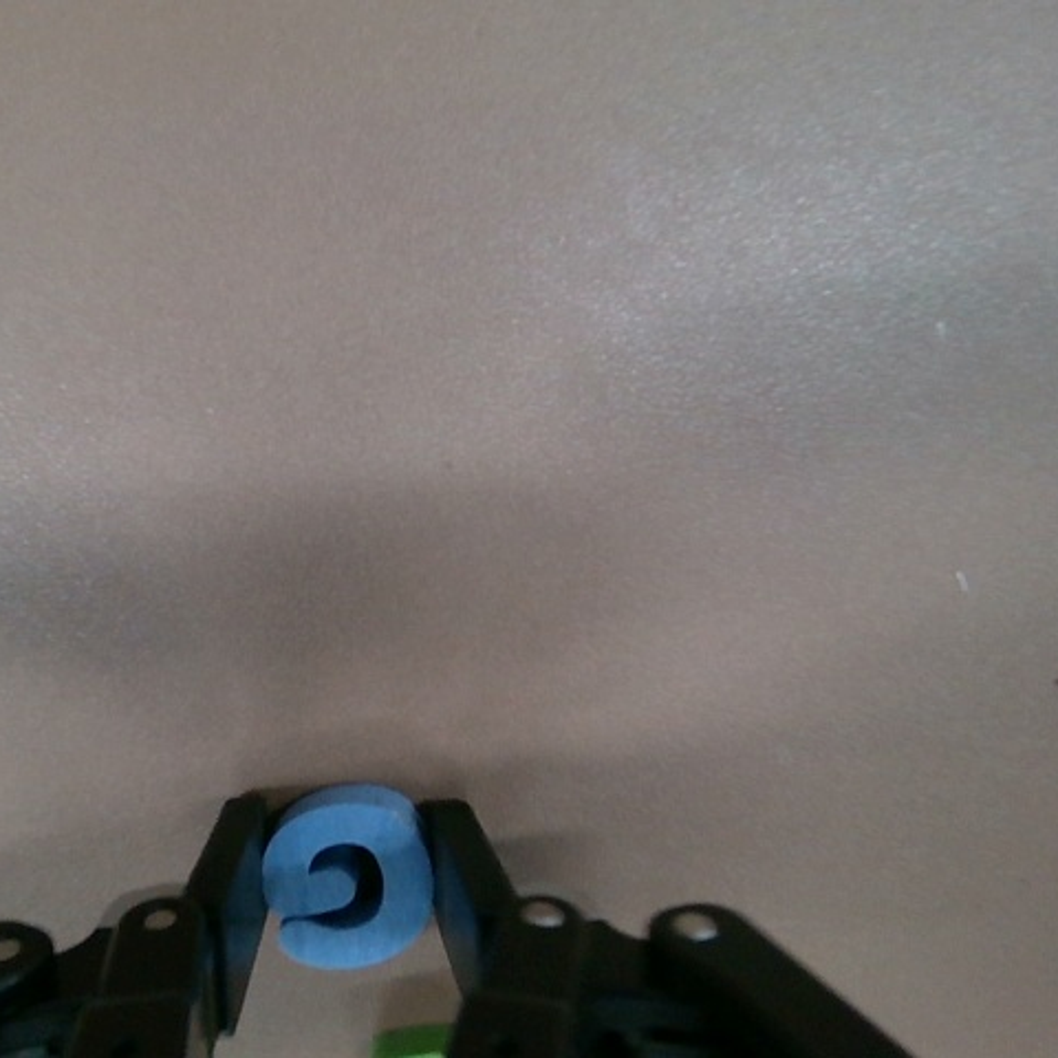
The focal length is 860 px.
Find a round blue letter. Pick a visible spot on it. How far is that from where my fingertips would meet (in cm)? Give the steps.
Where the fingertips would meet: at (352, 843), depth ≈ 16.4 cm
Round blue letter: at (349, 878), depth ≈ 14.9 cm
Forward = object depth - fingertip depth = 14.9 - 16.4 = -1.5 cm
Right of the fingertips ≈ 0.0 cm
Down from the fingertips ≈ 0.1 cm
Straight-line distance = √(forward² + right² + down²) = √((-1.5)² + 0.0² + 0.1²) = 1.5 cm
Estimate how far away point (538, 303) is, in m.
0.144
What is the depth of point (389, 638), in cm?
15.2
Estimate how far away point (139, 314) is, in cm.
15.0
